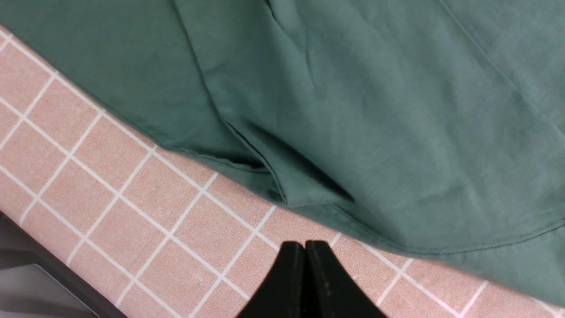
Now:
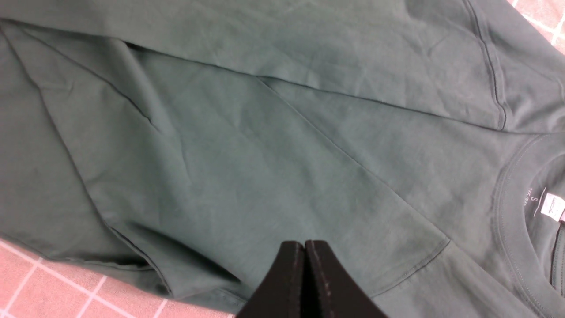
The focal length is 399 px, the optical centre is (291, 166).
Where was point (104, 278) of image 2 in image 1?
[215, 175]
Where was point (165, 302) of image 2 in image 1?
[273, 209]
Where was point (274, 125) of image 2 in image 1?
[417, 27]
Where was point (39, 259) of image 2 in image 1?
[154, 147]
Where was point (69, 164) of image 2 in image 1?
[188, 51]
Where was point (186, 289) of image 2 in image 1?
[300, 199]
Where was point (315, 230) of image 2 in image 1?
[449, 159]
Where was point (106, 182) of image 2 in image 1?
[224, 74]
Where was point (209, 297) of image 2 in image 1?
[320, 212]
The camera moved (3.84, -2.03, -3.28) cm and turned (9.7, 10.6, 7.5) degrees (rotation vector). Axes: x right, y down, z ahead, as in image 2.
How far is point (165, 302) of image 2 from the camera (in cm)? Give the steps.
Match in image 1: (273, 209)
Lens distortion: small
Without the rotation = (273, 209) rotated by (-9.7, -10.6, -7.5) degrees = (206, 288)
Disparity in x = 206 - 165 = 41 px
Pixels from centre = 206 - 291 = -85 px
Depth = (focal length * move right - pixels from centre * move ahead) / disparity = (399 * 3.84 - (-85) * (-3.28)) / 41 = (1532.16 - 278.8) / 41 = 1253.36 / 41 = 30.6 cm
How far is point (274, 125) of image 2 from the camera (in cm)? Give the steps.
Match in image 1: (417, 27)
Lens distortion: small
Without the rotation = (417, 27) rotated by (-9.7, -10.6, -7.5) degrees = (323, 93)
Disparity in x = 323 - 274 = 49 px
Pixels from centre = 323 - 291 = 32 px
Depth = (focal length * move right - pixels from centre * move ahead) / disparity = (399 * 3.84 - 32 * (-3.28)) / 49 = (1532.16 - (-104.96)) / 49 = 1637.12 / 49 = 33.4 cm
